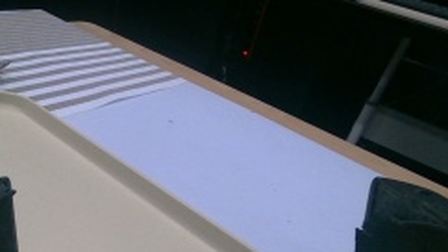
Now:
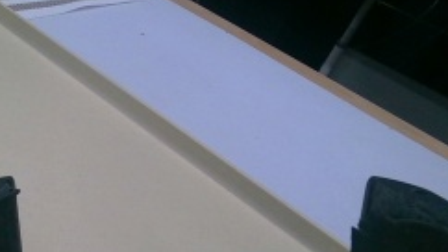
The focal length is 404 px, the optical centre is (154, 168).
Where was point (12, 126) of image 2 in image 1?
[49, 228]
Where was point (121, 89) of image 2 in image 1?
[151, 183]
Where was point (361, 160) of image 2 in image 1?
hidden
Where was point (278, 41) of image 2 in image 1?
[306, 103]
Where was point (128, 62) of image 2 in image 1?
[158, 151]
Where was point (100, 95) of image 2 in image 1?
[132, 189]
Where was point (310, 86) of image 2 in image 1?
[339, 160]
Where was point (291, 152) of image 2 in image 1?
[325, 235]
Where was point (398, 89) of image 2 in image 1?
[438, 144]
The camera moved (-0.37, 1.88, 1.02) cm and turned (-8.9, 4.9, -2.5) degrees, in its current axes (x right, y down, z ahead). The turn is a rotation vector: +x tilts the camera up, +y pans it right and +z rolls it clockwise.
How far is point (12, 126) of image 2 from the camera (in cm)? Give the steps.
Same point in image 1: (49, 228)
Lens distortion: small
With the camera's turn undone = (49, 228) rotated by (8.9, -4.9, 2.5) degrees = (11, 160)
Parallax in y = 160 - 126 = 34 px
Pixels from centre = 160 - 168 = -8 px
Depth = (focal length * move down - pixels from centre * move ahead) / parallax = (404 * 1.88 - (-8) * 1.02) / 34 = (759.52 - (-8.16)) / 34 = 767.68 / 34 = 22.6 cm
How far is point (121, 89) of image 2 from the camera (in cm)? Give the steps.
Same point in image 1: (151, 183)
Lens distortion: small
With the camera's turn undone = (151, 183) rotated by (8.9, -4.9, 2.5) degrees = (117, 119)
Parallax in y = 119 - 89 = 30 px
Pixels from centre = 119 - 168 = -49 px
Depth = (focal length * move down - pixels from centre * move ahead) / parallax = (404 * 1.88 - (-49) * 1.02) / 30 = (759.52 - (-49.98)) / 30 = 809.5 / 30 = 27.0 cm
